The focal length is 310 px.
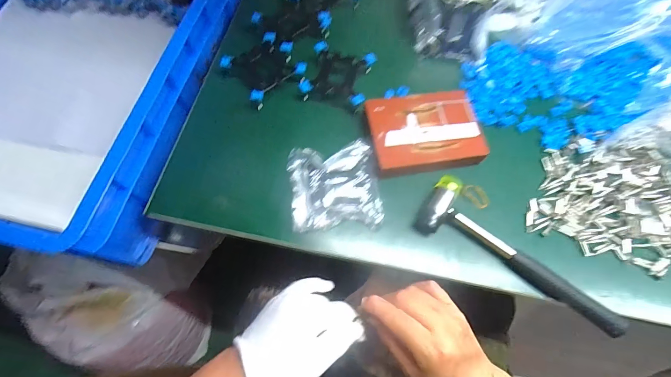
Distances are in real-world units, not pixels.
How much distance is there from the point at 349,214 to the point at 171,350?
789mm

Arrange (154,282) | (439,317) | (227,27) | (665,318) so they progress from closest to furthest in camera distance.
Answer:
(439,317), (665,318), (227,27), (154,282)

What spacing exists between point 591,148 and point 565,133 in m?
0.038

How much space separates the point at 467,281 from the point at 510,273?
4.8 cm

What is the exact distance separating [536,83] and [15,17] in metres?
0.868

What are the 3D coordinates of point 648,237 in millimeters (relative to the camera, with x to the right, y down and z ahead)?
(382, 60, 385)

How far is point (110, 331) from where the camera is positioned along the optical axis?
0.744 metres

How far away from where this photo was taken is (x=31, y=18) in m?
0.550

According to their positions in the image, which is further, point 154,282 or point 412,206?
point 154,282

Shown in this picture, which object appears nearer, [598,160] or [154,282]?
[598,160]

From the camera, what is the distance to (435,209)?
36.5cm

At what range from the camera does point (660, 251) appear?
37.6 centimetres

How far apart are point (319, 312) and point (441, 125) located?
27.3 centimetres

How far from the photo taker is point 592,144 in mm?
434

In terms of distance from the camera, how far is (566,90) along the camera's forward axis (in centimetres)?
46.7

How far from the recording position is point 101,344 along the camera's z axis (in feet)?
2.415

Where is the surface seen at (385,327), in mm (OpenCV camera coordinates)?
(49, 137, 310)

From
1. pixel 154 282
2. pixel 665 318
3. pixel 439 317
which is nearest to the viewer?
pixel 439 317

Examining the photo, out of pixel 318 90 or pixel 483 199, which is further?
pixel 318 90

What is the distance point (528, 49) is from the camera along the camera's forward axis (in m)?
0.486

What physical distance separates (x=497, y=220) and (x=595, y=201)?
5.22 inches

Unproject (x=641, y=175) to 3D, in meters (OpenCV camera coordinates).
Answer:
(0.403, -0.017, 0.414)

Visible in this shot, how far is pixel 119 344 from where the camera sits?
2.487 ft
